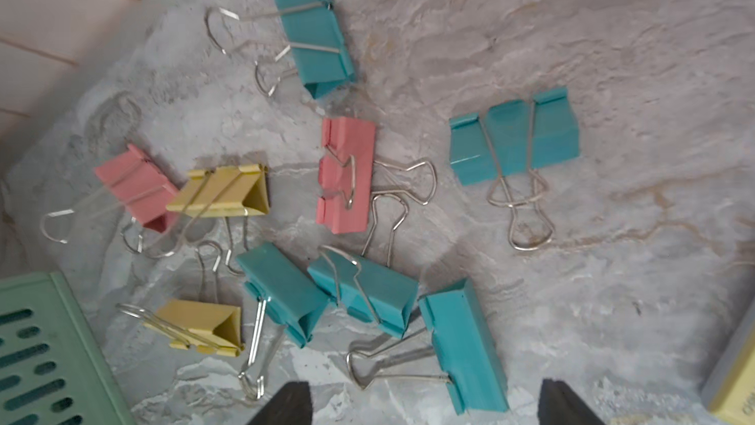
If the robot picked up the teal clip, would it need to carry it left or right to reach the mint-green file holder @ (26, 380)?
Left
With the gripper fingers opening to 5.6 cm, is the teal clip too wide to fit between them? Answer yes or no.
No
